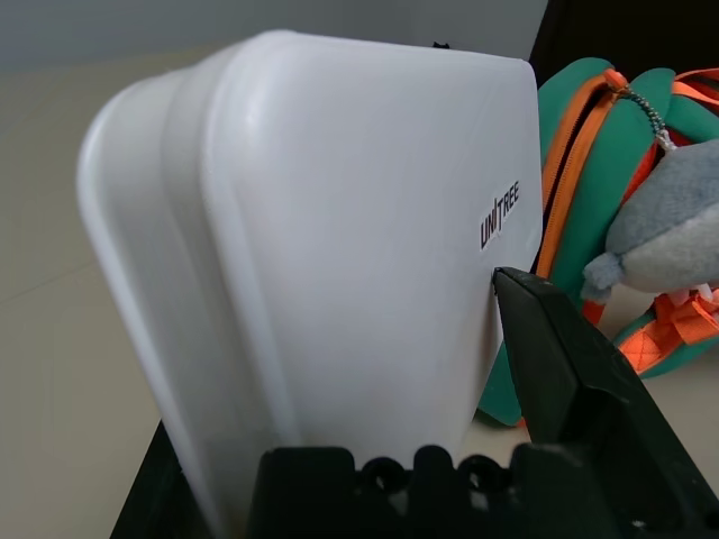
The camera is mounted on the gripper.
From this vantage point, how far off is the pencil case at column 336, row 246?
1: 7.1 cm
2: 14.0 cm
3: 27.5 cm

1

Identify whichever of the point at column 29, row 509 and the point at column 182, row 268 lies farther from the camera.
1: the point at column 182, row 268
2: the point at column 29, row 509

2

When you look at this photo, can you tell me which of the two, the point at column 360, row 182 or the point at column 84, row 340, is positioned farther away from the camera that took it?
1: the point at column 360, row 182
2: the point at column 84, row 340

2

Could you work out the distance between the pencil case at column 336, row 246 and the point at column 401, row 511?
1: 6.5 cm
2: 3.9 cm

2

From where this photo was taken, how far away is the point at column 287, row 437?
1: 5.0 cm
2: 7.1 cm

2

